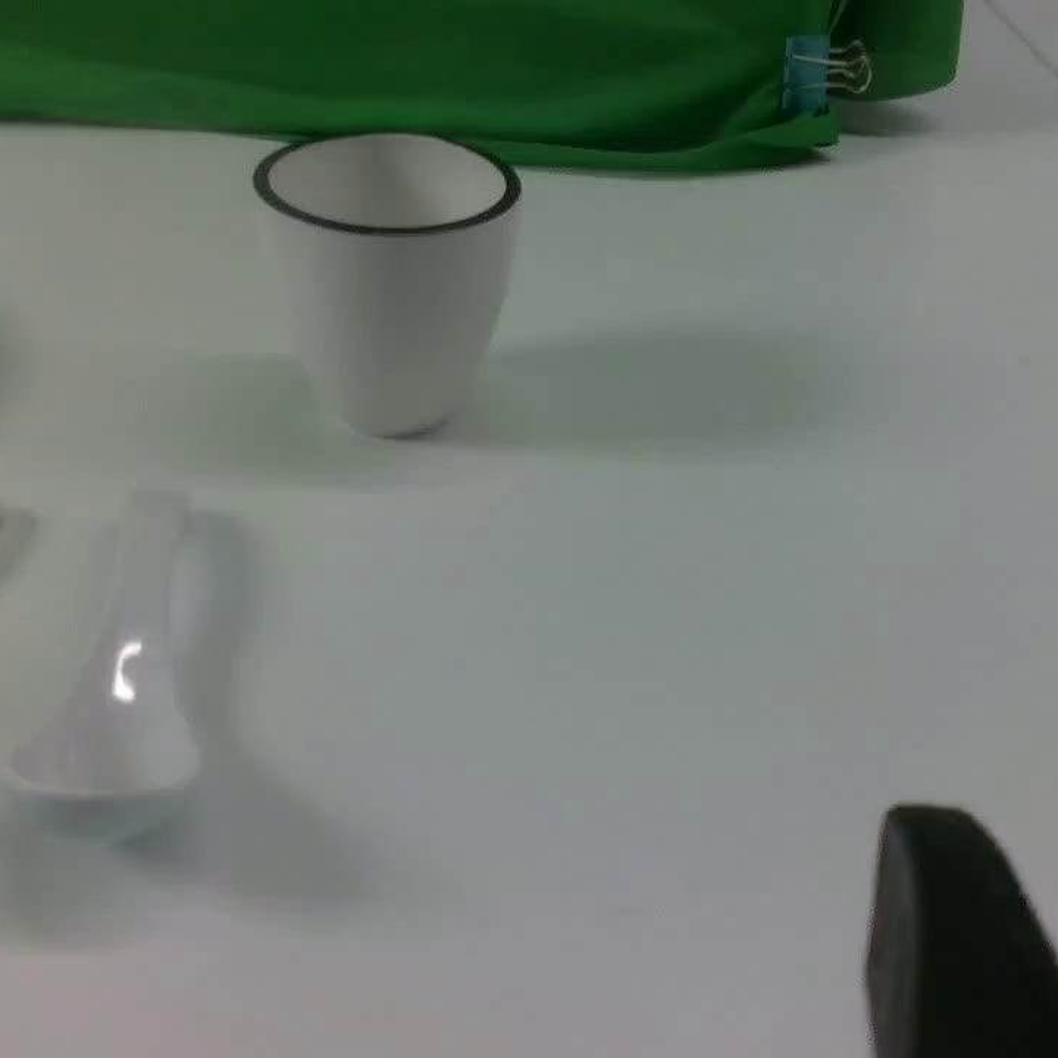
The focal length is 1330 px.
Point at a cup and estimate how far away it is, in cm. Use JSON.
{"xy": [393, 332], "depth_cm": 38.9}
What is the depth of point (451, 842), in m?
0.299
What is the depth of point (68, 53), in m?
0.594
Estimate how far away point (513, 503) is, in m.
0.404
